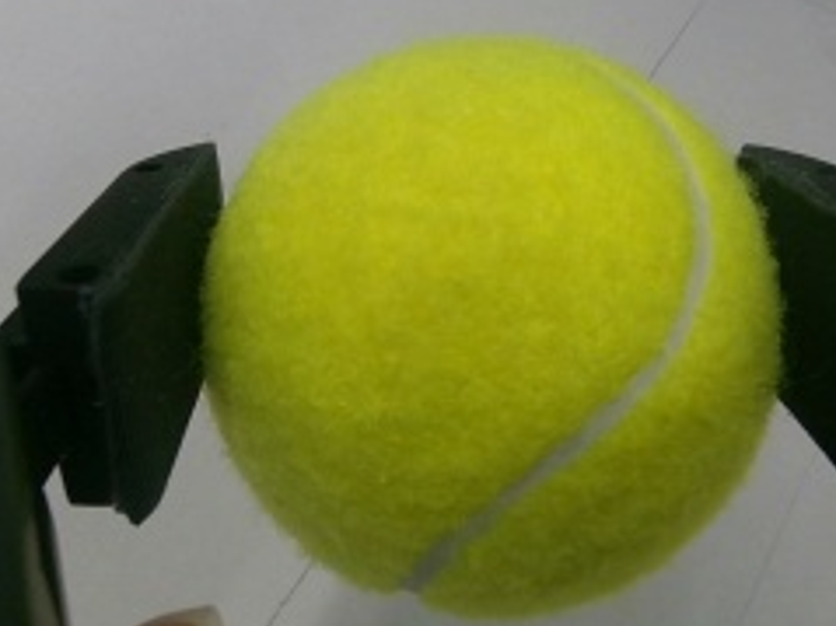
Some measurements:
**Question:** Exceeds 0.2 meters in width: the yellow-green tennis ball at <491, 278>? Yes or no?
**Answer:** No.

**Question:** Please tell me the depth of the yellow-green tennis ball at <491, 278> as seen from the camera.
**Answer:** It's about 3.1 inches away.

